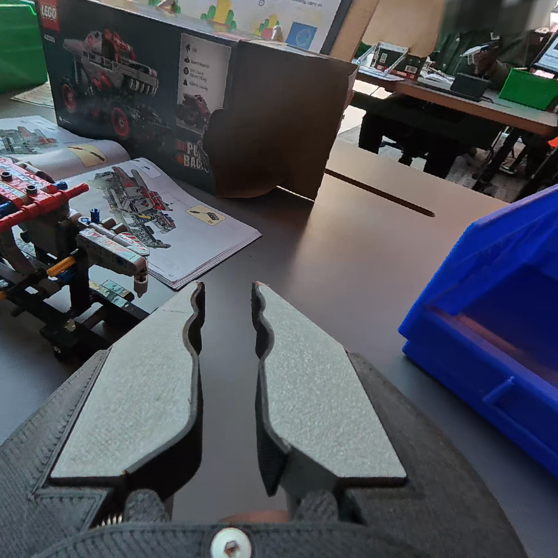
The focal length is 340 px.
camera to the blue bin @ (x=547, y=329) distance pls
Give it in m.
0.340 m

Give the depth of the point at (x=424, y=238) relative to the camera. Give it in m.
0.434 m

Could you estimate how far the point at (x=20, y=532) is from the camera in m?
0.045 m

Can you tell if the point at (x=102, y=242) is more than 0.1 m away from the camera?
Yes

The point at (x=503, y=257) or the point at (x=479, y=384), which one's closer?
The point at (x=479, y=384)

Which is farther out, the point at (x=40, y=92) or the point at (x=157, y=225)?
The point at (x=40, y=92)

